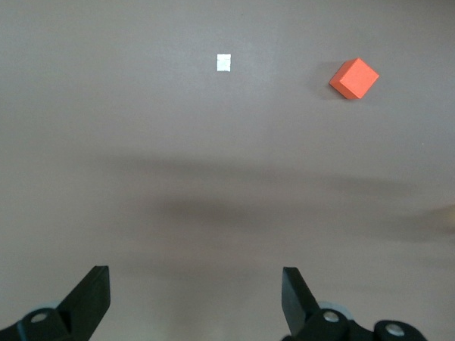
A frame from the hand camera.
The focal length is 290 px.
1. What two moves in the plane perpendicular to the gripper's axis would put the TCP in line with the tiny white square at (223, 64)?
Right 1.0 in, up 8.1 in.
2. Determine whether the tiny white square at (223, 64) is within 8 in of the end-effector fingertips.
No.
